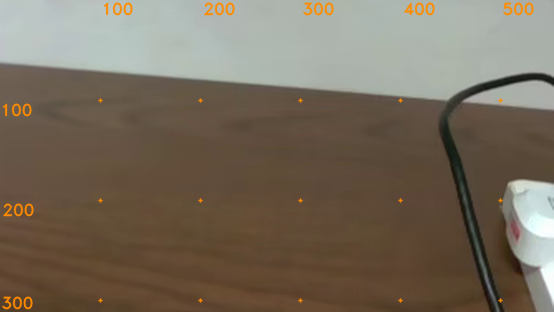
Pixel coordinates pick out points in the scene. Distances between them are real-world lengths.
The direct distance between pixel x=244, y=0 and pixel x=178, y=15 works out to 8 cm.
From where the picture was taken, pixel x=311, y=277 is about 35 cm away.
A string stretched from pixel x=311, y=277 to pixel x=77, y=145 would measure 27 cm.
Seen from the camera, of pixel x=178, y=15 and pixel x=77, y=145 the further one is pixel x=178, y=15.
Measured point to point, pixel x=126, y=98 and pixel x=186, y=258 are 28 cm apart.
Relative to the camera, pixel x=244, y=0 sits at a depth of 59 cm.
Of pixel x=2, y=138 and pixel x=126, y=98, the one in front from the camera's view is pixel x=2, y=138.
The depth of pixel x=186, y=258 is 37 cm.
